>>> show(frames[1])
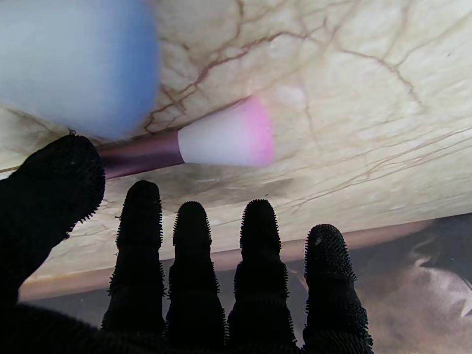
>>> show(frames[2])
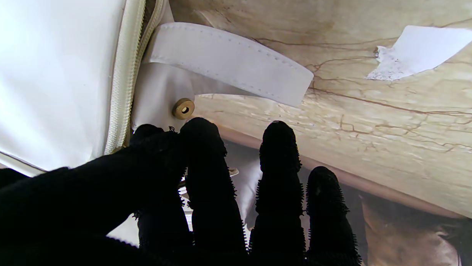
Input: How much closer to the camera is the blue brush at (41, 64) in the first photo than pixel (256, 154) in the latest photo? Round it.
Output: 51 cm
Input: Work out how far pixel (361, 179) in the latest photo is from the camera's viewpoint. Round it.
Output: roughly 49 cm
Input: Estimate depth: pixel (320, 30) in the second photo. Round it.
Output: roughly 11 cm
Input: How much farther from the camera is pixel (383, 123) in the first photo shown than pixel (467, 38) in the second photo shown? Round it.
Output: 4 cm
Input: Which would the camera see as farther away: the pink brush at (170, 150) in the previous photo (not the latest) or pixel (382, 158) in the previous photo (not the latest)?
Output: pixel (382, 158) in the previous photo (not the latest)
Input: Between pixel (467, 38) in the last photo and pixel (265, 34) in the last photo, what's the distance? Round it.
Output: roughly 9 cm
